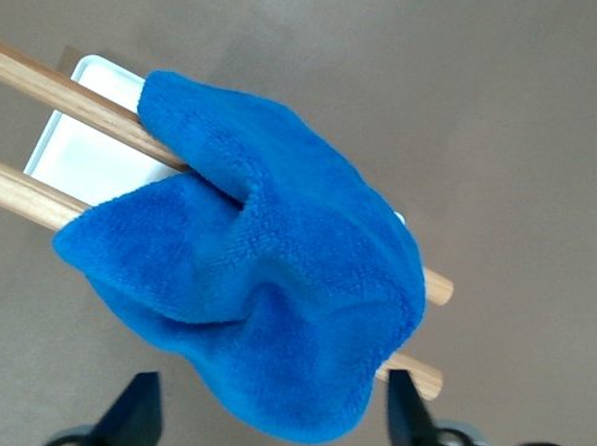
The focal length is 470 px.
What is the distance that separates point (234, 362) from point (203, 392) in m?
0.18

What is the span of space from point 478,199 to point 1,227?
0.33 metres

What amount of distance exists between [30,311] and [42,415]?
72 millimetres

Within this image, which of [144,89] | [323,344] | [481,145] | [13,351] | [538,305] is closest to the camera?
[323,344]

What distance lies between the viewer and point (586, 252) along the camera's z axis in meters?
0.36

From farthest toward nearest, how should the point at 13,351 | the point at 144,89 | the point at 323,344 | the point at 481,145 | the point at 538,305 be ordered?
1. the point at 538,305
2. the point at 481,145
3. the point at 13,351
4. the point at 144,89
5. the point at 323,344

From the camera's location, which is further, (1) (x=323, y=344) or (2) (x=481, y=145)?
(2) (x=481, y=145)

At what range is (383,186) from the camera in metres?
0.33

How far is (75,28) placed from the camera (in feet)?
0.95

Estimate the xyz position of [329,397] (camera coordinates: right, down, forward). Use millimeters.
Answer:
(11, 62, 166)

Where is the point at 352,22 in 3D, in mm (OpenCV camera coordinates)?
(37, -138, 315)

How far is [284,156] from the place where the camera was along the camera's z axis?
0.604 feet

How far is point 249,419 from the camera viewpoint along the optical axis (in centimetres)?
17.2

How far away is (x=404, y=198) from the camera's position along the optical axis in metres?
0.34

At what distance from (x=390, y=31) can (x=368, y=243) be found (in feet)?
0.71

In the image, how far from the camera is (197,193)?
0.602ft

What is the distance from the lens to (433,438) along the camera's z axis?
11.2 centimetres

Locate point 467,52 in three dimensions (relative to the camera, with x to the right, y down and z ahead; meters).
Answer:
(0.122, -0.124, 0.330)

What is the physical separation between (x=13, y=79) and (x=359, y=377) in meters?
0.18

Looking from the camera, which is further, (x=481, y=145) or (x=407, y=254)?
(x=481, y=145)

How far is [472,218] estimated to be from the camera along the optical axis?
34.5 cm

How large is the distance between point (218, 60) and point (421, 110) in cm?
14.5

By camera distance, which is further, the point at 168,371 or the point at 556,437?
the point at 556,437
